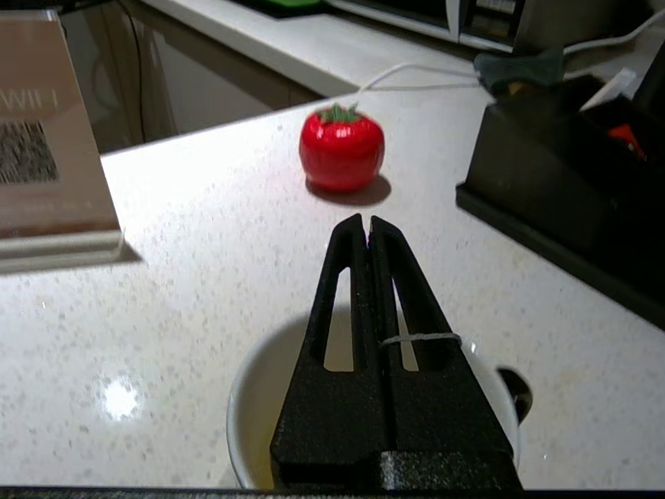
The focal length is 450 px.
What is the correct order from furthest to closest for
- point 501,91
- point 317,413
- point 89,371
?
point 501,91 → point 89,371 → point 317,413

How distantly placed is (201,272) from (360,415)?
27.0 cm

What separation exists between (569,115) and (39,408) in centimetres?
42.2

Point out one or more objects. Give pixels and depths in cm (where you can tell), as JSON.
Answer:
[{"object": "cup", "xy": [244, 409], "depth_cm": 14.5}, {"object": "thin white string", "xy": [420, 337]}]

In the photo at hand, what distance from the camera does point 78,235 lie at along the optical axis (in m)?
0.33

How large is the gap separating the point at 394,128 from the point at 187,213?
0.886 feet

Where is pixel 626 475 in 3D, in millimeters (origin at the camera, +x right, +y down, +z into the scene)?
(149, 114, 226)

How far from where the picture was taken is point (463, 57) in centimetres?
75.3

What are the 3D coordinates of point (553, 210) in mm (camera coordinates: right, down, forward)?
(165, -29, 340)

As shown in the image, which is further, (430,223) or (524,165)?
(430,223)

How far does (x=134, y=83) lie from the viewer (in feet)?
4.69

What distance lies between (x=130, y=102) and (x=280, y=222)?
1.37m

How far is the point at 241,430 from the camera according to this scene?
14.0 centimetres

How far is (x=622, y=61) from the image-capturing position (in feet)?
2.65

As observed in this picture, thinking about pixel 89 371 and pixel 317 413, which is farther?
pixel 89 371

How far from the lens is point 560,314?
31.4cm

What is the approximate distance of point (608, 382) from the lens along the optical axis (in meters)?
0.27

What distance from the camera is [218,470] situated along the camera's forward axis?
0.713 feet
